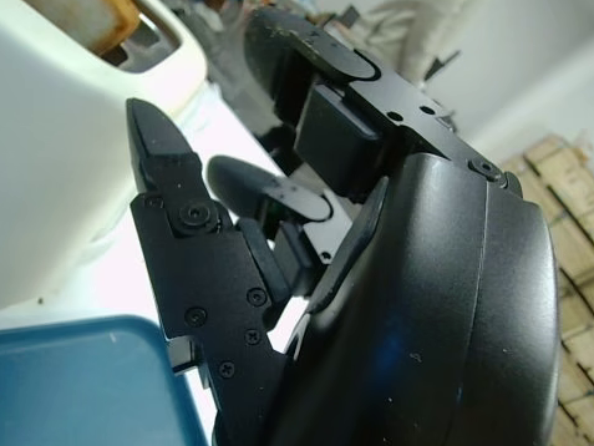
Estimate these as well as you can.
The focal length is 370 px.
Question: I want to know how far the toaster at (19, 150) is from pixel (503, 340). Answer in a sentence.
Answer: That's roughly 0.168 metres.

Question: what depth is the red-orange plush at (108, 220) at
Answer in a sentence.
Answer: There isn't a red-orange plush in this view.

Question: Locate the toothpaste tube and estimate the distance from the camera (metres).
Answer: This image doesn't seem to have a toothpaste tube in it.

